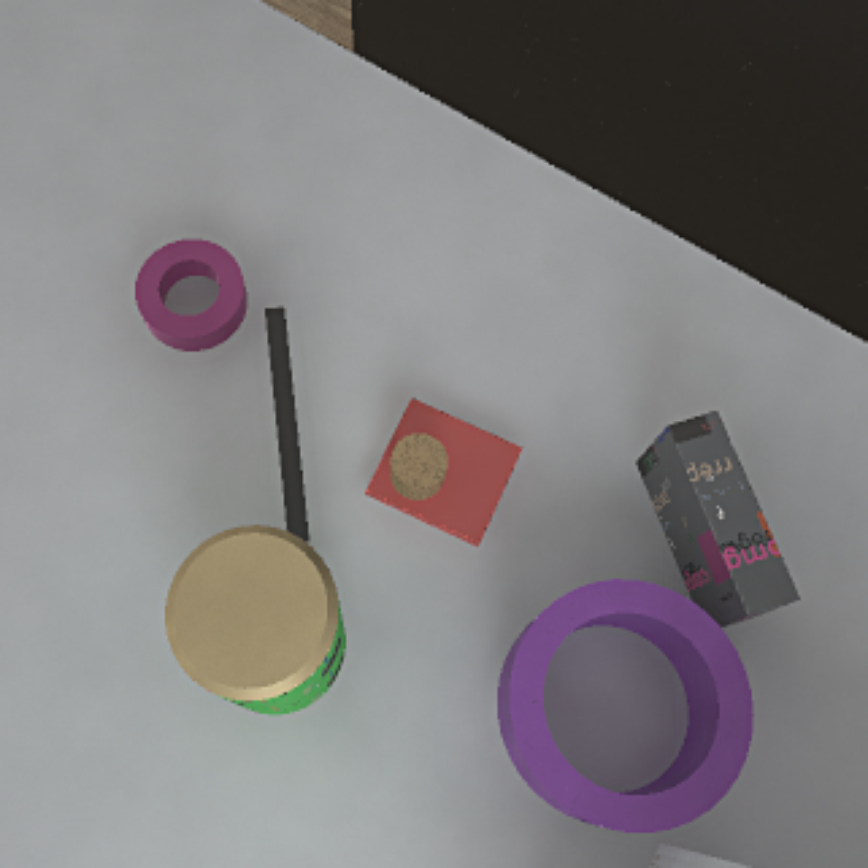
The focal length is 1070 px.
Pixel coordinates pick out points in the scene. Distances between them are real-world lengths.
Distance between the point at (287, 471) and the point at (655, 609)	7.5 in
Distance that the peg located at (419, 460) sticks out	0.9 in
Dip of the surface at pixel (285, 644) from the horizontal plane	0°
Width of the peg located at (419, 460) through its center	1.1 in
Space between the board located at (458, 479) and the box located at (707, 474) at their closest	2.3 in
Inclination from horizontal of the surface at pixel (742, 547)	0°
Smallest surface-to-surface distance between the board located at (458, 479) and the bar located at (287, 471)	1.2 in
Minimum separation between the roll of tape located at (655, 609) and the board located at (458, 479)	1.7 in
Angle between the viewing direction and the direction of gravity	17°
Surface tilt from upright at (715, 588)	0°
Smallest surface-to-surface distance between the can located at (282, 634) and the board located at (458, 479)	2.1 in
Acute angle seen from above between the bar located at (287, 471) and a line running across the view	82°
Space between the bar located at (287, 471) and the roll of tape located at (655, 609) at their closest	4.4 in
